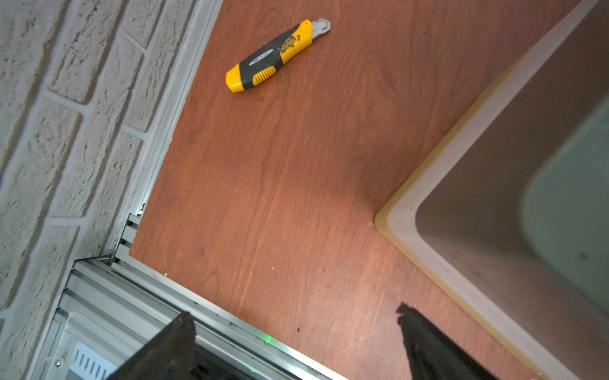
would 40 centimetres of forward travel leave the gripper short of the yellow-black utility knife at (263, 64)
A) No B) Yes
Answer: A
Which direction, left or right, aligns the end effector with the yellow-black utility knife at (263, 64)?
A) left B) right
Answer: A
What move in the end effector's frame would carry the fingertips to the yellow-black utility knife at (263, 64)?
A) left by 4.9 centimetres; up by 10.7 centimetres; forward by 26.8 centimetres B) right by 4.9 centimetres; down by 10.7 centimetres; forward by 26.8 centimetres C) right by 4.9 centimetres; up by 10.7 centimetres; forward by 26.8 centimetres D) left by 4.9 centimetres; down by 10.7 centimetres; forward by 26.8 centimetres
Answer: A
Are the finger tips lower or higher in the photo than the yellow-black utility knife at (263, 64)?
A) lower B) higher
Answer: A
